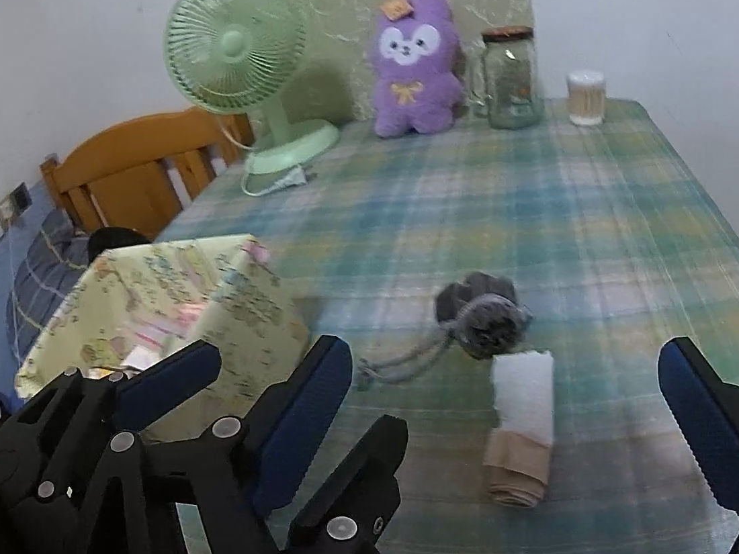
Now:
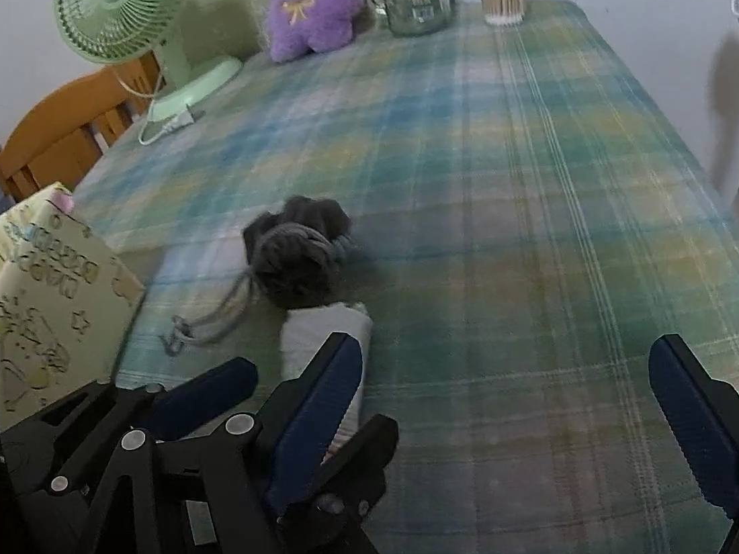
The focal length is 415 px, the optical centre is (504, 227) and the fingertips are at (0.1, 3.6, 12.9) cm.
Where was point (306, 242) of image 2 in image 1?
[508, 308]
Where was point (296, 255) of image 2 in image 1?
[500, 317]
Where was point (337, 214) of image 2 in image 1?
[511, 288]
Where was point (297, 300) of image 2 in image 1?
[495, 349]
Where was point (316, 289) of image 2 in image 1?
[509, 341]
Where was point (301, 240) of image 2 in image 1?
[504, 307]
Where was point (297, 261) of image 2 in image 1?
[501, 322]
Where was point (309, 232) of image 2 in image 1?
[505, 301]
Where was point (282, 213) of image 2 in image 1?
[473, 285]
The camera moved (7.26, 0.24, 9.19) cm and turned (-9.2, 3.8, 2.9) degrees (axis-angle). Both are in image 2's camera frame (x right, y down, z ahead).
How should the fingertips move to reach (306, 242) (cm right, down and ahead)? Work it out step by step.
In image 1: (508, 308)
Lens distortion: too large to triangulate
Depth ~ 16.6 cm
Right of the camera ~ -8.6 cm
Down from the camera ~ 0.7 cm
From the fingertips = (right, down, depth) - fingertips = (-8.6, 0.7, 16.6) - (0.1, 3.6, 12.9) = (-8.7, -2.9, 3.7) cm
Between the fingers? no
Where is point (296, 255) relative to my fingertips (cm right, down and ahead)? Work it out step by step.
In image 1: (500, 317)
Lens distortion: too large to triangulate
Depth ~ 16.3 cm
Right of the camera ~ -9.0 cm
Down from the camera ~ 1.2 cm
From the fingertips = (right, down, depth) - fingertips = (-9.0, 1.2, 16.3) - (0.1, 3.6, 12.9) = (-9.1, -2.4, 3.4) cm
Between the fingers? no
